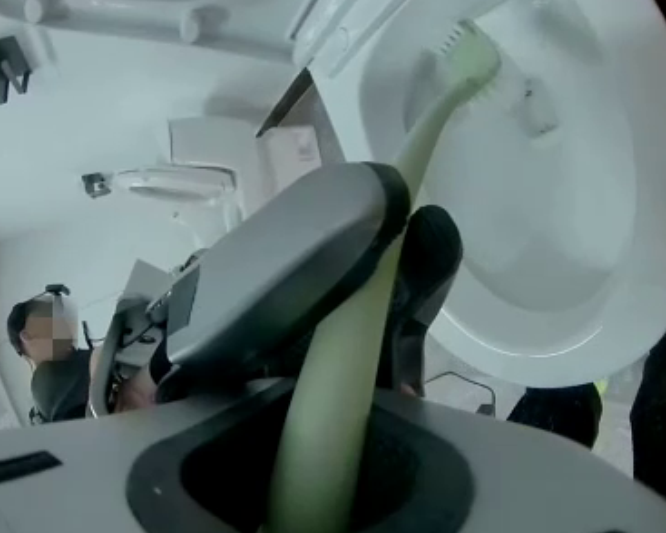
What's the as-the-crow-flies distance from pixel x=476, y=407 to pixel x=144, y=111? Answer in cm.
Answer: Pixel x=476, y=407 and pixel x=144, y=111 are 171.4 cm apart.
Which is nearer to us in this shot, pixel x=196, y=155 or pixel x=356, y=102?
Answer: Comparing how far pixel x=196, y=155 and pixel x=356, y=102 are from the camera, the nearer is pixel x=356, y=102.
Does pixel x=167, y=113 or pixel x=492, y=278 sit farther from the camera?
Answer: Looking at pixel x=167, y=113 and pixel x=492, y=278, the one further back is pixel x=167, y=113.
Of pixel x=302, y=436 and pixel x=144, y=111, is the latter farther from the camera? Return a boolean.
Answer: true
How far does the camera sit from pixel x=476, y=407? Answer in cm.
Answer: Along the camera's viewing axis, pixel x=476, y=407 is 83.5 cm out.
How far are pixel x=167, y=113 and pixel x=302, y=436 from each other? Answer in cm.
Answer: As the crow flies, pixel x=167, y=113 to pixel x=302, y=436 is 136.9 cm.
